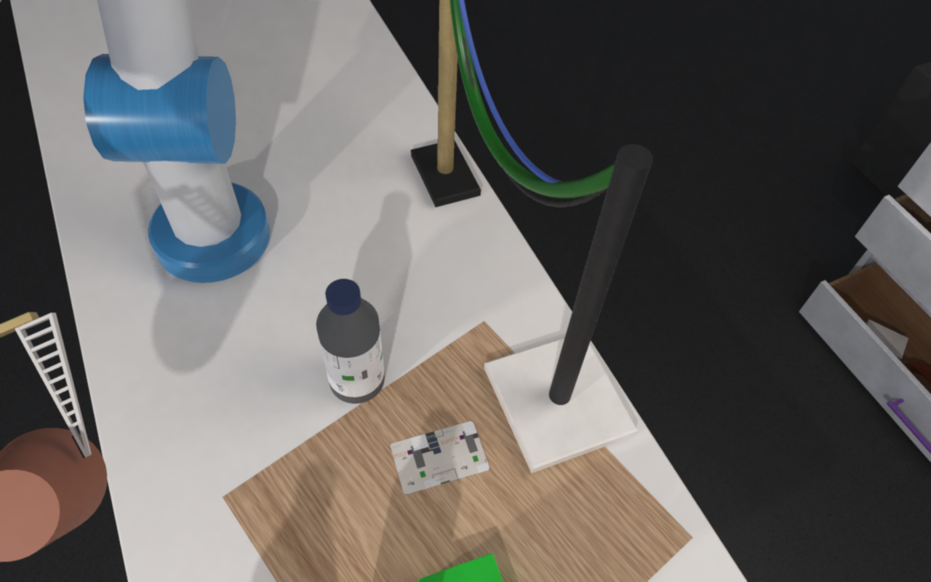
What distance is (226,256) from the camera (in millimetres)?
807

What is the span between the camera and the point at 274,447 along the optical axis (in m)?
0.720

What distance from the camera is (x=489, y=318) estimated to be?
0.817 meters

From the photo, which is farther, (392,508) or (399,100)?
(399,100)

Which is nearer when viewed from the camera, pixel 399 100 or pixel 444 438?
pixel 444 438

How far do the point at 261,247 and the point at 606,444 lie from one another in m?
0.437

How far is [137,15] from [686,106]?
183.2cm

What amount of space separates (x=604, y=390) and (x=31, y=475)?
51.0 cm

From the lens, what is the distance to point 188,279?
821 millimetres

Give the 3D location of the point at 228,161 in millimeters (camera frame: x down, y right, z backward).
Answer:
(-164, -300, -937)

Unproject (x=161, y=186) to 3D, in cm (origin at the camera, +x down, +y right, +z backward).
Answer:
(-10.4, -30.4, -74.0)

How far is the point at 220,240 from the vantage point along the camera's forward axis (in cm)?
81.6

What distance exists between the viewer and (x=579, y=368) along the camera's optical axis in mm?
685

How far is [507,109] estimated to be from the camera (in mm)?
2133

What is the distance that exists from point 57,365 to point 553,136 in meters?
1.749

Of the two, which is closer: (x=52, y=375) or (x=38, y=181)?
(x=52, y=375)

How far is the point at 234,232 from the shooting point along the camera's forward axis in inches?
32.56
